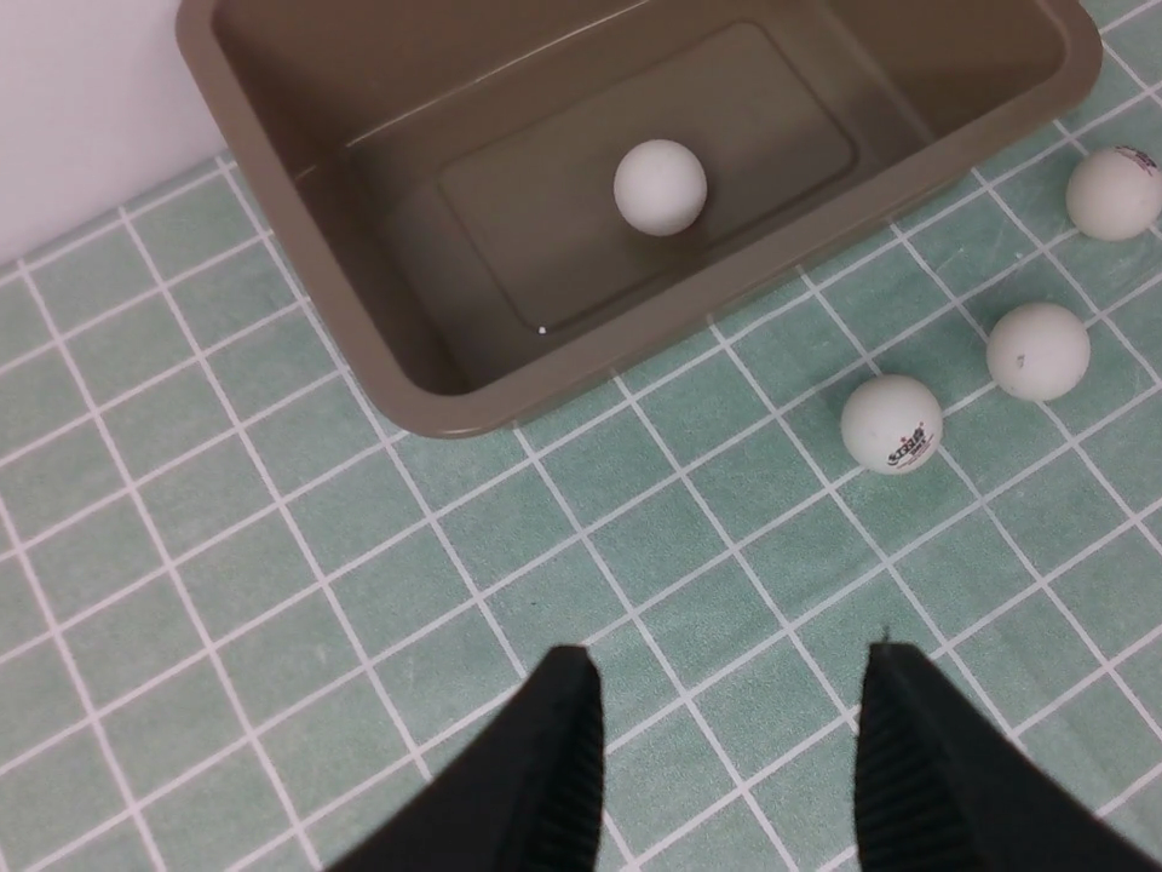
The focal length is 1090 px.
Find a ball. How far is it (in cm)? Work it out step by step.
Location: (1115, 198)
Edges: (1116, 148), (1116, 240)
Apparent size = 240 - 148 = 92 px
Physical size ≈ 3.9 cm
Depth = focal length * physical size / apparent size = 1090 * 3.9 / 92 = 46.2 cm
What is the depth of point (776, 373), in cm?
46.9
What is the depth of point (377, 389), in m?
0.373
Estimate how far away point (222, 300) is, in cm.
48.5
